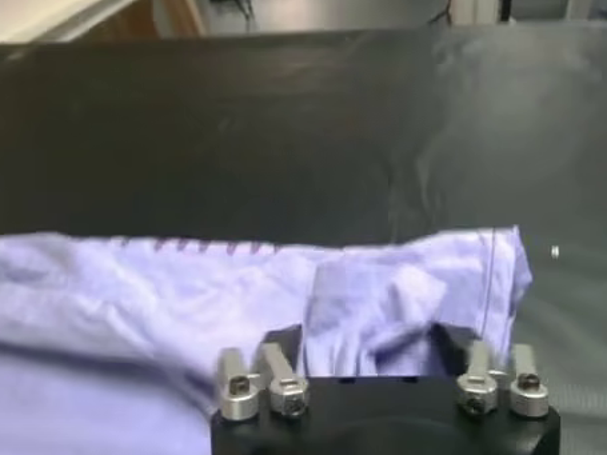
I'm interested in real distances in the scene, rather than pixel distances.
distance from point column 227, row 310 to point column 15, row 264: 0.165 m.
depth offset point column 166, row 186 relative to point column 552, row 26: -0.082 m.
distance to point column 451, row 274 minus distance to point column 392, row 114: -0.186 m.
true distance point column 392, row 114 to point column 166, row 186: 0.227 m.
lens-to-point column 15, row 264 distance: 0.324 m.
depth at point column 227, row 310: 0.269 m.
